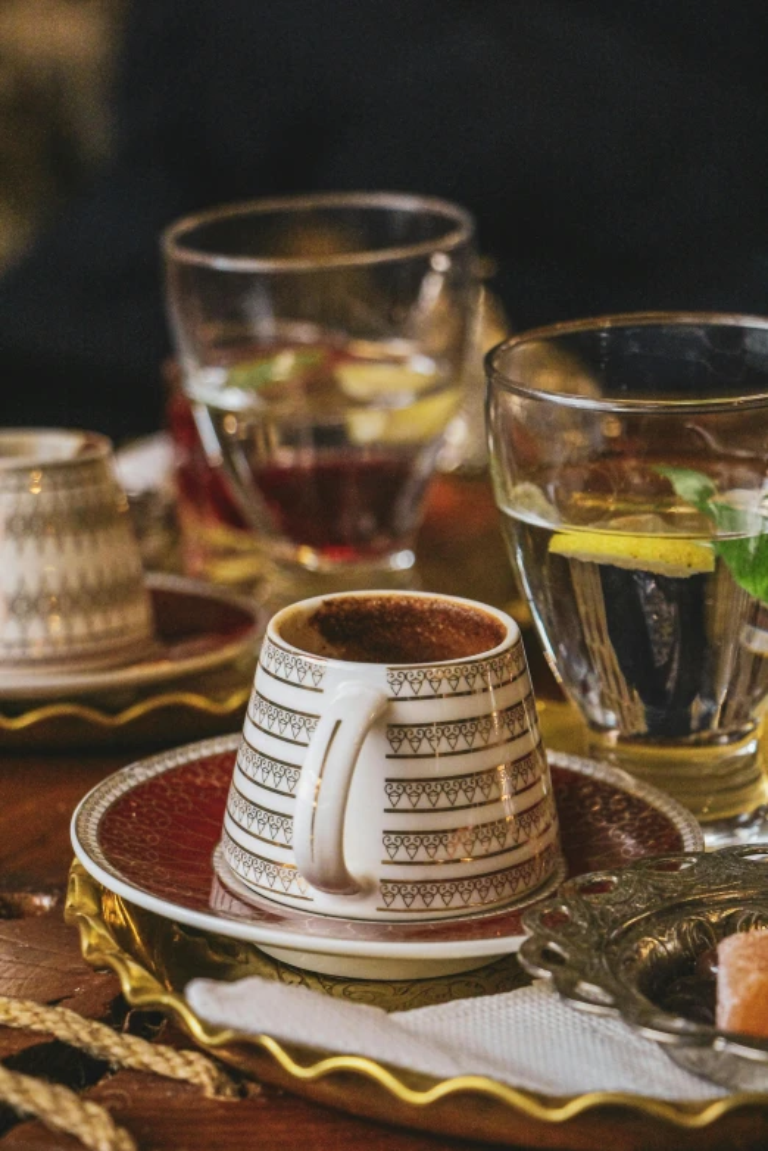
How far would I have to move to get from the glass tumbler with lemon at (x=325, y=369) to the cup saucer set at (x=372, y=798) in a straight line? Round it.
Answer:
Roughly 29 centimetres.
Estimate how far from the lens the cup saucer set at (x=372, y=798) is. Round it.
Answer:
Roughly 42 centimetres.
How much distance separates the camera from the glass tumbler with lemon at (x=325, y=369)? Round it.
Answer:
Roughly 69 centimetres.
the depth at the lemon slice in glass at (x=637, y=551)? Round it.
Answer:
Roughly 48 centimetres.
How far back from the lens is the surface at (x=578, y=500)? Round it.
Answer:
Roughly 50 centimetres.
Which one is more in the foreground, the surface at (x=645, y=890) or the surface at (x=686, y=365)?
Answer:
The surface at (x=645, y=890).
Where along the depth axis is the white napkin, counting from the camera? Round it.
Answer:
Roughly 39 centimetres.
